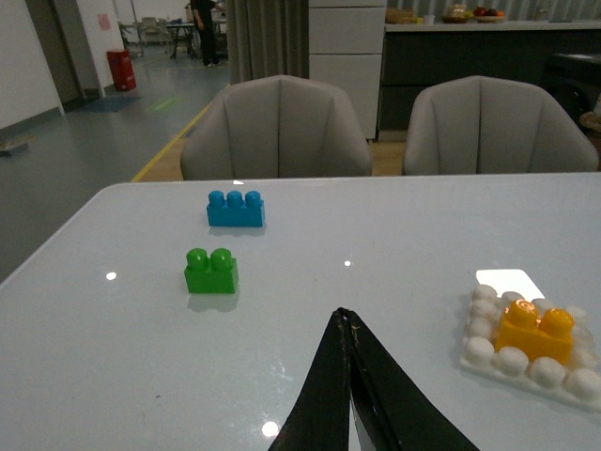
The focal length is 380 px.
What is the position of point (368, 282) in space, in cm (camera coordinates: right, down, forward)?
(9.7, 7.3, 53.6)

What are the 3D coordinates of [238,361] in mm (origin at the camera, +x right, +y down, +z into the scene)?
(-70, 145, 417)

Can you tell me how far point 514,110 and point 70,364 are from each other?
1102 millimetres

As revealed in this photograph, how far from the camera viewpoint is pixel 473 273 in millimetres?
548

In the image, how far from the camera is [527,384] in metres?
0.37

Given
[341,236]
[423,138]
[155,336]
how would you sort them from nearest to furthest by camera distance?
[155,336]
[341,236]
[423,138]

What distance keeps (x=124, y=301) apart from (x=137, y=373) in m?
0.13

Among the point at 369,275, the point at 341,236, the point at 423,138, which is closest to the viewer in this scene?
the point at 369,275

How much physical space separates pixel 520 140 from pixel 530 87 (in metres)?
0.14

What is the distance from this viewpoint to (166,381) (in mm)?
397

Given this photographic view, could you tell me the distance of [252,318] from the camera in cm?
47.5

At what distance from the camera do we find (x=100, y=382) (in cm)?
39.9

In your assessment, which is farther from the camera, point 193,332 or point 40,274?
point 40,274

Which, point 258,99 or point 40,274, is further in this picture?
point 258,99

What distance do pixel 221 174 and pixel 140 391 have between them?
0.69m

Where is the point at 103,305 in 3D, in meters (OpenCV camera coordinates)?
(-0.265, 0.101, 0.502)

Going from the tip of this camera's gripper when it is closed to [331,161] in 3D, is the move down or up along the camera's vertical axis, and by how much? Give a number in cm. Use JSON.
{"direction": "up", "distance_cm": 20.2}

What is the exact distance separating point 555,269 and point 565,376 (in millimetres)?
236

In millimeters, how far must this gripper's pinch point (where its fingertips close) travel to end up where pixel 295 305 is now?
401

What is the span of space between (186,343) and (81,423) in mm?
125

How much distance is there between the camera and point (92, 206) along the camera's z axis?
30.03 inches

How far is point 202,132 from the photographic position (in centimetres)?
96.2

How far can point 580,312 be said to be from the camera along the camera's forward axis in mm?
423

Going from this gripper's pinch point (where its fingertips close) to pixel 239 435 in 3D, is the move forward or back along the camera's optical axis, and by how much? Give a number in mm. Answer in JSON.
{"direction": "forward", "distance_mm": 240}

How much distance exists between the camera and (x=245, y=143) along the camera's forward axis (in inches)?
39.71

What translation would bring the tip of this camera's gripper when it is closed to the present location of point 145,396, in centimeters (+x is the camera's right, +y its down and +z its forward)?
(-16.8, 14.9, 28.0)

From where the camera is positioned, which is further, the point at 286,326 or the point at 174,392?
the point at 286,326
